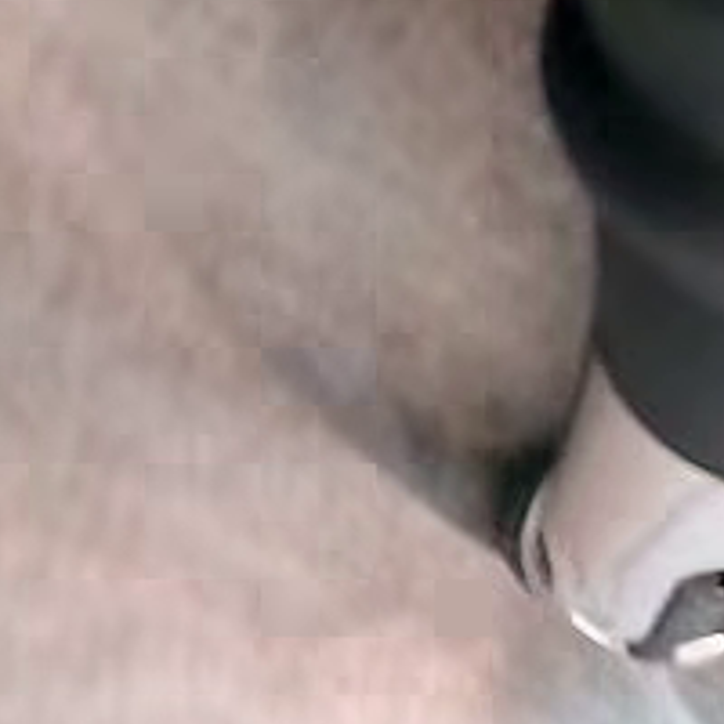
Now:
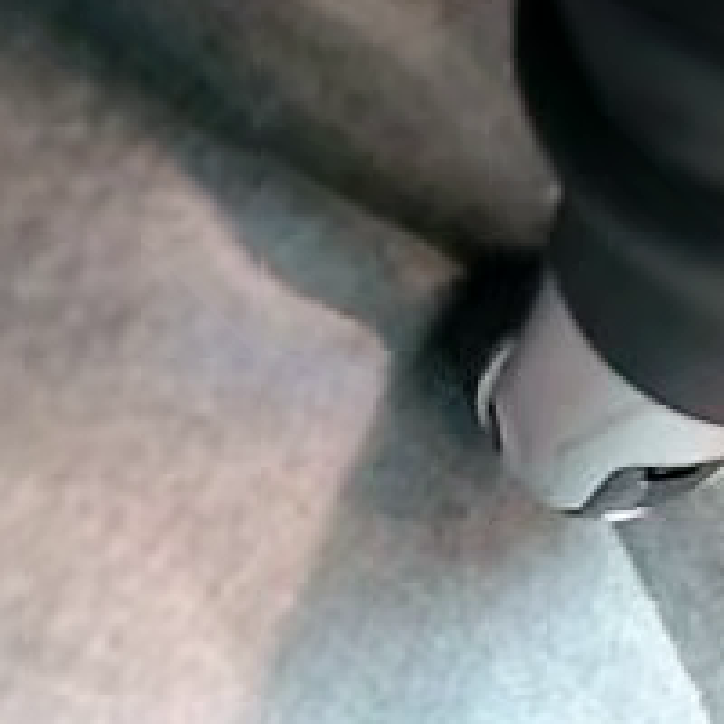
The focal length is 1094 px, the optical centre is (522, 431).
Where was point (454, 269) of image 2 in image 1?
moved
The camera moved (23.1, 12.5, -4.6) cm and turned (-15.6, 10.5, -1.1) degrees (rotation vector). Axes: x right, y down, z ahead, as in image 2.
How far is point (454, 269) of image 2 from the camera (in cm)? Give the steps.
In image 1: it moved, so can't triangulate
Estimated depth ≈ 9.8 cm
